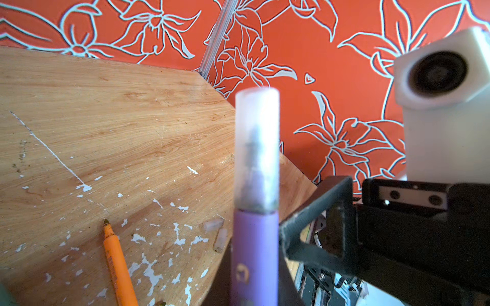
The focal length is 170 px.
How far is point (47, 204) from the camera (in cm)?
22.2
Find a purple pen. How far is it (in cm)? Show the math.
Location: (249, 129)
Edge pixels: (234, 196), (278, 197)
Size in the image = √((278 − 234)² + (197 − 196)²) = 44 px
Physical size ≈ 1.4 cm
Depth = focal length × physical size ÷ size in the image = 170 × 1.4 ÷ 44 = 5.4 cm
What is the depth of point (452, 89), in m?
0.093
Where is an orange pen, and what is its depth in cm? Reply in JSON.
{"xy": [116, 263], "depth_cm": 20.9}
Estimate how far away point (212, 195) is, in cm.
36.8
